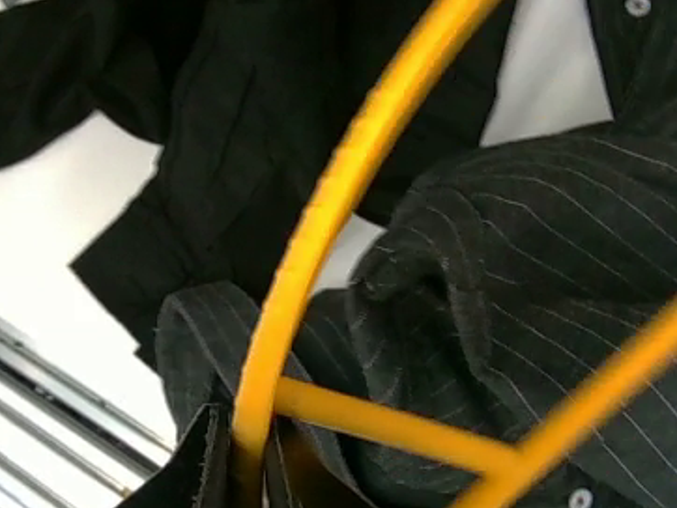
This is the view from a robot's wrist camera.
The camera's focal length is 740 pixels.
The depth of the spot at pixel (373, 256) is 8.5 inches.
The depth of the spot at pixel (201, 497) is 3.6 inches.
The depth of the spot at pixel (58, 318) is 18.6 inches.
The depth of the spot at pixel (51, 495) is 17.5 inches.
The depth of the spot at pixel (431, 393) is 10.2 inches.
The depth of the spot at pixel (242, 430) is 4.7 inches.
